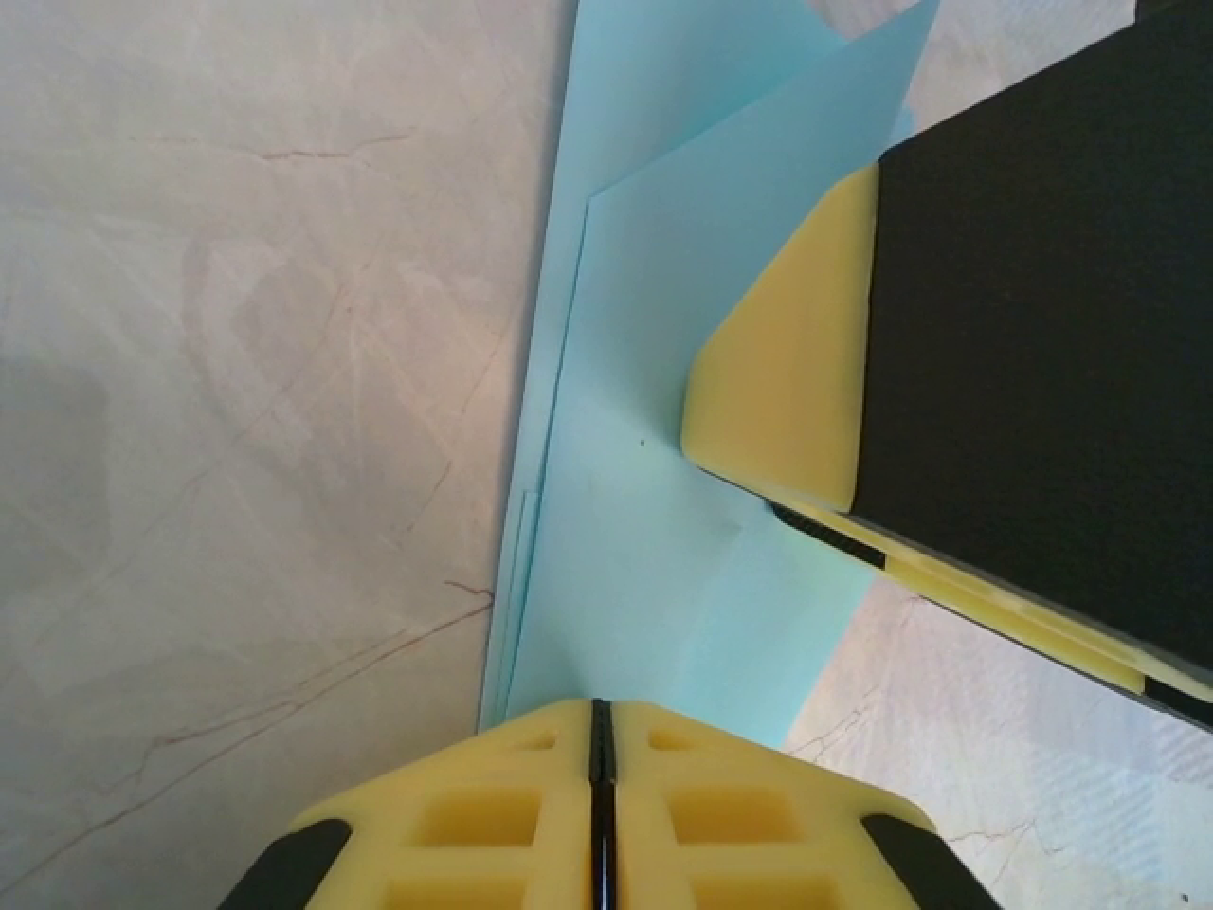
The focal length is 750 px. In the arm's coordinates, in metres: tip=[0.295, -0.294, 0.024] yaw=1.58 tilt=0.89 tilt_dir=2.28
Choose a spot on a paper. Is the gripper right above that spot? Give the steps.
Paper: pixel (645, 514)
Going straight down, the gripper lands at: (567, 728)
Offset right in the picture ≈ 0.013 m
Offset up in the picture ≈ 0.028 m
Picture right, in the arm's axes = (cos(yaw), sin(yaw)) = (cos(1.58), sin(1.58)) = (-0.009, 1.000)
Picture up, in the arm's axes = (-sin(yaw), cos(yaw)) = (-1.000, -0.009)
Move = offset right × picture right + offset up × picture up = 0.013 × (-0.009, 1.000) + 0.028 × (-1.000, -0.009) = (-0.028, 0.013) m
New position = tip + move = (0.295, -0.294) + (-0.028, 0.013) = (0.267, -0.281) m
Length of the move = √((-0.028)² + 0.013²) = 0.031 m
Lined up (within 0.02 m)? 0.031 ≥ 0.02, so no
